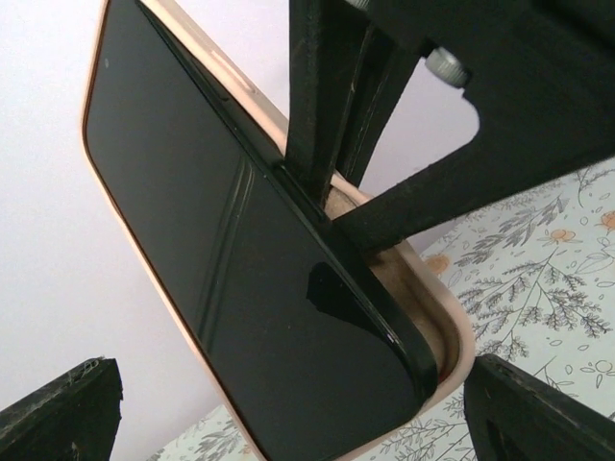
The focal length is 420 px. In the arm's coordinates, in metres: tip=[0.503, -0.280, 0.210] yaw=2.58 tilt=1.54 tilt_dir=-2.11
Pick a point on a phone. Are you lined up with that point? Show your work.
Phone: at (307, 343)
Spot straight below the gripper: (316, 410)
Error right in the picture ≈ 0.005 m (measured parallel to the ground, though from here the point appears left of the landing spot)
Error up in the picture ≈ 0.008 m
Picture right, in the arm's axes = (cos(yaw), sin(yaw)) = (cos(2.58), sin(2.58)) = (-0.846, 0.533)
Picture up, in the arm's axes = (-sin(yaw), cos(yaw)) = (-0.533, -0.846)
Move = error right × picture right + error up × picture up = 0.005 × (-0.846, 0.533) + 0.008 × (-0.533, -0.846) = (-0.008, -0.004) m
Target = tip + move = (0.503, -0.280) + (-0.008, -0.004) = (0.495, -0.284) m
Distance to move = √((-0.008)² + (-0.004)²) = 0.009 m
Lined up (within 0.02 m)? 0.009 < 0.02, so yes
